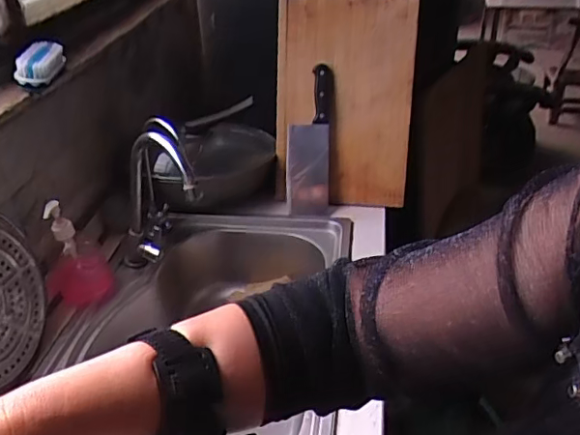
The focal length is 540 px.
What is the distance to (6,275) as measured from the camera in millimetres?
767

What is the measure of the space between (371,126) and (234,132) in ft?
1.099

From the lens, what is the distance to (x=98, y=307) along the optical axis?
0.876 meters

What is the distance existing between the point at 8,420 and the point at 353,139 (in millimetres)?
891

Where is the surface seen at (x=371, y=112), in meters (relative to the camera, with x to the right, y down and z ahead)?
(0.162, -0.207, 1.077)

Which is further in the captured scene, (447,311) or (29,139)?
(29,139)

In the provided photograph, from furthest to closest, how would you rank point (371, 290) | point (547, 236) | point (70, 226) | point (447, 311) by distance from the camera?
point (70, 226) > point (371, 290) > point (447, 311) > point (547, 236)

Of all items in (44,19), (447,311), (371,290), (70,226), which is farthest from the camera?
(44,19)

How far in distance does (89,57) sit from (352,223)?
620mm

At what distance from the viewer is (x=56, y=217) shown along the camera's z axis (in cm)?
84.3

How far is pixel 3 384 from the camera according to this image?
2.370ft

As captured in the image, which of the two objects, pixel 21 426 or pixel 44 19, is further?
pixel 44 19

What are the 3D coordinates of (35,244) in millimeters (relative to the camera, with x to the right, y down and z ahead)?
(-418, 44, 894)

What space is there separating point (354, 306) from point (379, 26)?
2.677 feet

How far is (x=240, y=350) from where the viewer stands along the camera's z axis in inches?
12.90

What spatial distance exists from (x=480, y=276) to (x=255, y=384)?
149mm

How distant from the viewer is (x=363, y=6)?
1.015 meters

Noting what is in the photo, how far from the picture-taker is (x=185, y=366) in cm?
31.1

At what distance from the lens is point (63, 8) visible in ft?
3.545

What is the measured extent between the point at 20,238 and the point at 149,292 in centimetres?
23.5

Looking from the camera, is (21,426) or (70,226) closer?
(21,426)

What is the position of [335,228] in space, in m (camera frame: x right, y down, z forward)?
(0.090, 0.022, 1.064)

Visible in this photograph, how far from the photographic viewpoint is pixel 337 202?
3.657 feet
